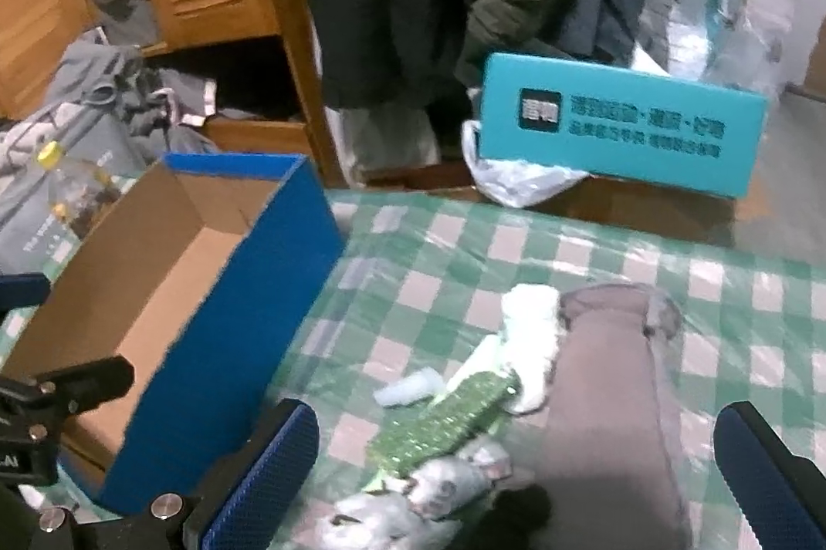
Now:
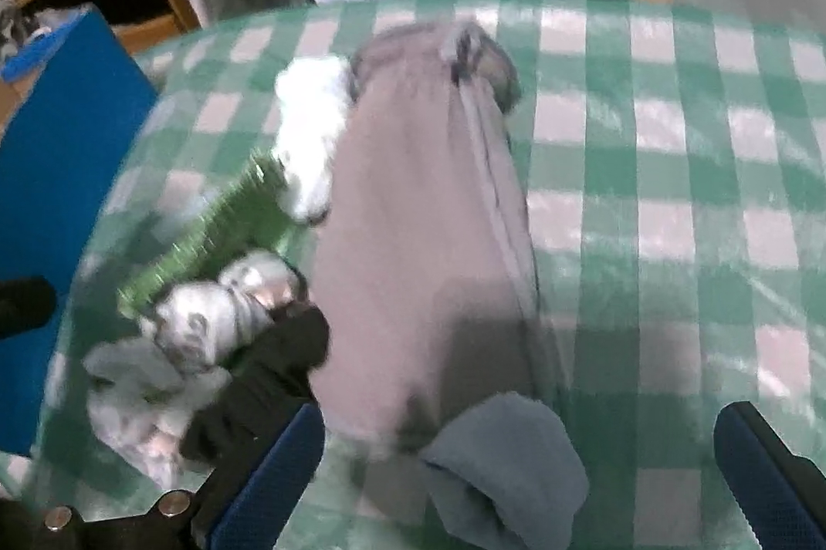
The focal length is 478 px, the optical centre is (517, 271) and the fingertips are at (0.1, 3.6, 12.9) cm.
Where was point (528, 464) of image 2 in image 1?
out of view
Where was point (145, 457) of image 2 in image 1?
out of view
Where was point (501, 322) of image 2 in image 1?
[667, 505]
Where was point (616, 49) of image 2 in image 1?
[742, 300]
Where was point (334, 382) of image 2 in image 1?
[555, 536]
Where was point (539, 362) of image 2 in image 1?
[687, 533]
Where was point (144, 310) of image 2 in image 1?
[395, 471]
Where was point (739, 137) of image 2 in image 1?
[818, 375]
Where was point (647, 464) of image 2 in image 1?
out of view
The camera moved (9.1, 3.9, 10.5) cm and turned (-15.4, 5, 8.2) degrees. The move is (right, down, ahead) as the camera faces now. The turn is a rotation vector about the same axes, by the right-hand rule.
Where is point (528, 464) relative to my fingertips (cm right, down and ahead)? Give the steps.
In image 1: out of view, so can't triangulate
Depth by eye ≈ 15.3 cm
Right of the camera ≈ 0.4 cm
Down from the camera ≈ 6.6 cm
Offset = (right, down, depth) − fingertips = (0.4, 6.6, 15.3) − (0.1, 3.6, 12.9) = (0.3, 3.0, 2.4) cm
Between the fingers? no
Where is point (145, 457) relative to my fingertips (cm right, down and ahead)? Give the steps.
In image 1: out of view, so can't triangulate
Depth by eye ≈ 16.8 cm
Right of the camera ≈ -18.3 cm
Down from the camera ≈ 9.1 cm
Offset = (right, down, depth) − fingertips = (-18.3, 9.1, 16.8) − (0.1, 3.6, 12.9) = (-18.4, 5.5, 3.9) cm
Between the fingers? no
